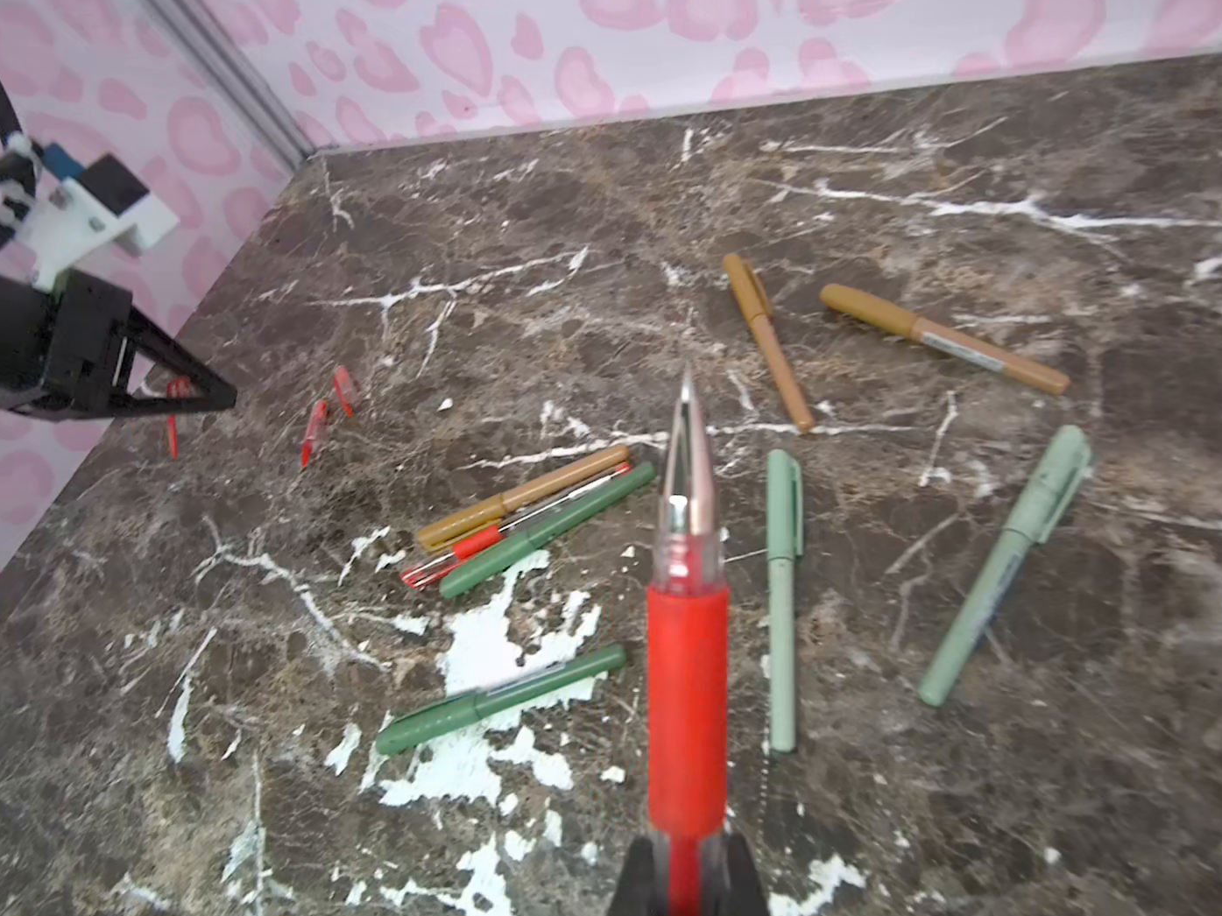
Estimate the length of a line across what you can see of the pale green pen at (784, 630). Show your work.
True size ≈ 13.5 cm
Opposite edges: (784, 452), (784, 751)
Size in the image = 751 − 452 = 299 px
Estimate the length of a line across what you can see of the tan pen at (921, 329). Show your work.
True size ≈ 13.7 cm
Opposite edges: (822, 289), (1065, 388)
Size in the image = √((1065 − 822)² + (388 − 289)²) = 262 px
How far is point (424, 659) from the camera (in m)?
0.330
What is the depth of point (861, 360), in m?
0.336
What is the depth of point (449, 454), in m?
0.397
